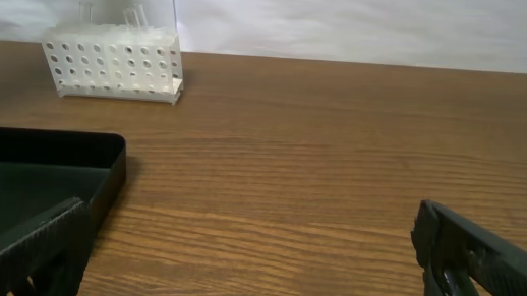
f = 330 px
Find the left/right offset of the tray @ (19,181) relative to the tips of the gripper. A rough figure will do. Left 24 cm
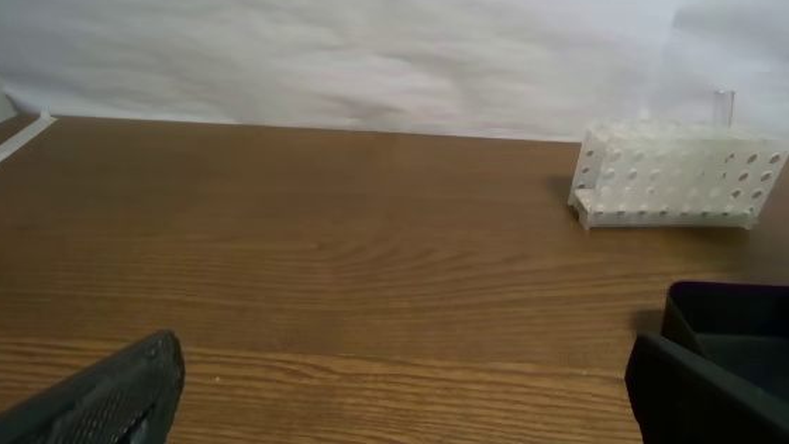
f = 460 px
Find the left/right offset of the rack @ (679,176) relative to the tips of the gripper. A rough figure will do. Right 25 cm
